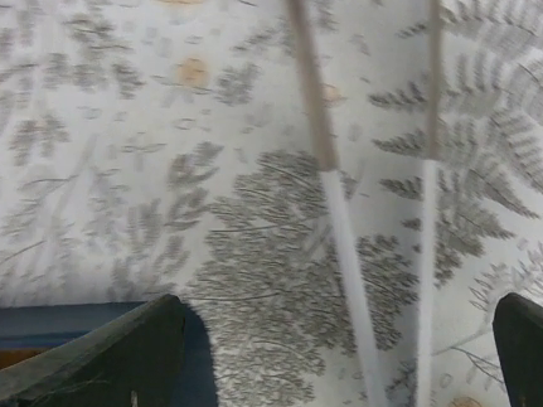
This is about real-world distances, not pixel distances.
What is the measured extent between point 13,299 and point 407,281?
0.211 meters

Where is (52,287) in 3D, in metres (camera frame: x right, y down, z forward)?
(-0.114, 0.045, 0.300)

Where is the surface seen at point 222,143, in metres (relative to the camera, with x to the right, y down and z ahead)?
(-0.022, -0.028, 0.264)

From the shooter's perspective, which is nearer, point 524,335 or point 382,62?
point 524,335

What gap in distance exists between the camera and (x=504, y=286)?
0.228 meters

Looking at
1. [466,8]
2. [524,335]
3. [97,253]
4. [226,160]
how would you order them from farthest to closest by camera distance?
[97,253] → [226,160] → [466,8] → [524,335]

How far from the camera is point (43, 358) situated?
103mm

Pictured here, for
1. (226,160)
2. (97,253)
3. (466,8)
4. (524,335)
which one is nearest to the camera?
(524,335)

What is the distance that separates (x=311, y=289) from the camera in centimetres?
25.6

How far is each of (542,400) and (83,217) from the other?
0.792ft

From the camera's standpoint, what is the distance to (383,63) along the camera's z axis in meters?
0.238

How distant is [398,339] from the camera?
0.244 metres

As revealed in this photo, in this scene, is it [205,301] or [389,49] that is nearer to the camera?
[389,49]

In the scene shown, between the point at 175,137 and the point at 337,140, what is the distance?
0.259ft

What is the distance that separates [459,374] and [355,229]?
8.2 cm

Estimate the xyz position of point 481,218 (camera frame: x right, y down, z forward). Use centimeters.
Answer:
(9.2, 0.6, 22.9)

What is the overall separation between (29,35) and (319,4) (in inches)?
5.81

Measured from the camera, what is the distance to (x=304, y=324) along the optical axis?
0.847ft

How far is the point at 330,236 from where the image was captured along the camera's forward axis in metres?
0.251

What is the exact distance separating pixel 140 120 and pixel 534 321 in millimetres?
214

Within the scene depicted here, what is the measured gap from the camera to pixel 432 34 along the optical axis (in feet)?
0.757

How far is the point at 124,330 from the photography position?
116 mm
